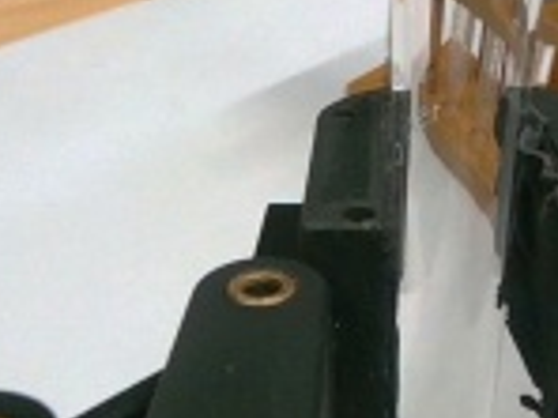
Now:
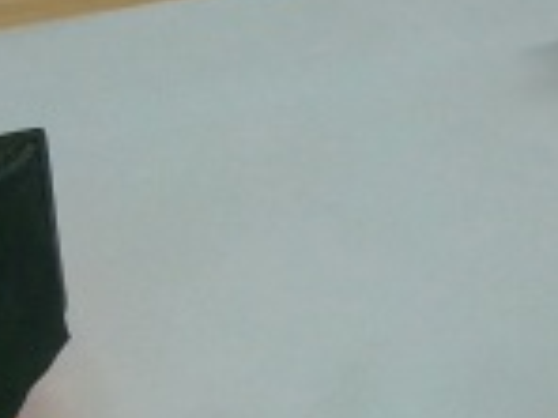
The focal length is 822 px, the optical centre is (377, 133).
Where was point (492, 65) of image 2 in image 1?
[191, 132]
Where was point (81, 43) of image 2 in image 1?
out of view
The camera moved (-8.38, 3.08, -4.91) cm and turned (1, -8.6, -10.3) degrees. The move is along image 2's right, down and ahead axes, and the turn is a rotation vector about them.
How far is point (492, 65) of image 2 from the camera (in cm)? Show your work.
Match in image 1: (191, 132)
Lens distortion: small
Without the rotation = (191, 132) rotated by (-1, 8.6, 10.3) degrees = (319, 125)
Shift in x = 319 - 492 = -173 px
Pixels from centre = 319 - 377 = -58 px
Depth = (focal length · move right - pixels from centre · move ahead) / shift = (822 · (-8.38) - (-58) · (-4.91)) / (-173) = (-6888.36 - 284.78) / (-173) = -7173.14 / (-173) = 41.5 cm
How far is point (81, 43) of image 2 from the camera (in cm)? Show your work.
Match in image 1: out of view, so can't triangulate
Depth ≈ 38.9 cm
